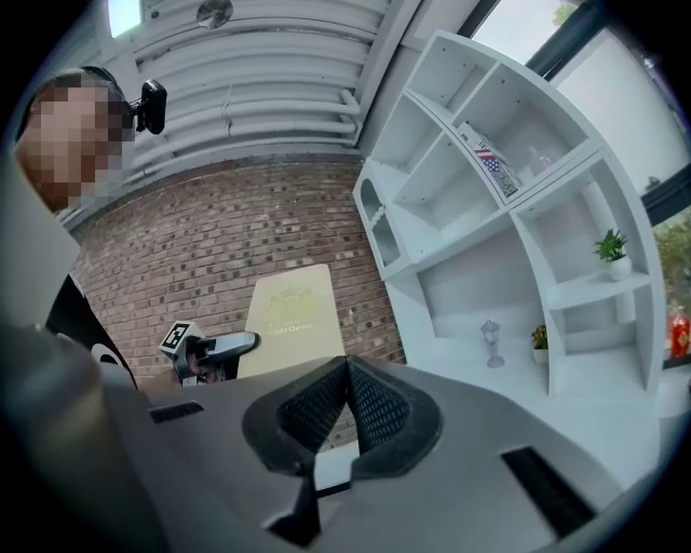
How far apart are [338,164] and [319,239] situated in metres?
0.802

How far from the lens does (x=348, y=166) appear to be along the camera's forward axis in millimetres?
1318

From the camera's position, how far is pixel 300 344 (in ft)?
0.708

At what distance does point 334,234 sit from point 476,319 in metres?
0.969

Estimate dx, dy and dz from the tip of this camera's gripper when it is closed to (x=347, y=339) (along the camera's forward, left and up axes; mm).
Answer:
(804, -9, -312)

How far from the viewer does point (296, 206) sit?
1060mm

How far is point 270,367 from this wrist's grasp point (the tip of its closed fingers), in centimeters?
14.8

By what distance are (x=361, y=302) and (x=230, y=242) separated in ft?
2.931

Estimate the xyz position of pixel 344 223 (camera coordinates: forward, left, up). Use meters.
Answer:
(1.126, 0.013, 0.378)

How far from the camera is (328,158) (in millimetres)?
1291

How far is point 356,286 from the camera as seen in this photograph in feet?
3.339

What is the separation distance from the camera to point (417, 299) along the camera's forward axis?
94.2cm

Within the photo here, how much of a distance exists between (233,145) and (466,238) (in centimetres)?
160.3

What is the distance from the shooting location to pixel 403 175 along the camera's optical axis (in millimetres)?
829

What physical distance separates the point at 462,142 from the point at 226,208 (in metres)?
1.295

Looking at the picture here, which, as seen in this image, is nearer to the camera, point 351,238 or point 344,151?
point 351,238

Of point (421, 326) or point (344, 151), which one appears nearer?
point (421, 326)

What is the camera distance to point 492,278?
1.934ft

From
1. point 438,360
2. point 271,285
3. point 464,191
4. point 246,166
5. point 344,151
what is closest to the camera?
point 271,285

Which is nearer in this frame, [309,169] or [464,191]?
[464,191]

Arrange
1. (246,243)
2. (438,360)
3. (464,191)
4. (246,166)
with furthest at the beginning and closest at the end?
(246,166) → (246,243) → (438,360) → (464,191)

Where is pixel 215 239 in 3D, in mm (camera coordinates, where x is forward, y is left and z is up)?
(853, 821, 233)

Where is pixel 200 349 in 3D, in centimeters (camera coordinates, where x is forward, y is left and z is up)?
(18.7, 22.2, -11.0)

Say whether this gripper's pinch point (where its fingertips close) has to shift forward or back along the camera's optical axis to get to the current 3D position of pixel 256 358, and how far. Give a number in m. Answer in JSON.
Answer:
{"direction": "forward", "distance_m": 0.096}

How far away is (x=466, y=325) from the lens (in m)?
0.741

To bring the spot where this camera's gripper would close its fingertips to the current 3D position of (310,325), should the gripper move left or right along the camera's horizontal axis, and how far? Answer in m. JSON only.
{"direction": "left", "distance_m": 0.047}

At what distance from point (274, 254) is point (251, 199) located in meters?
0.471
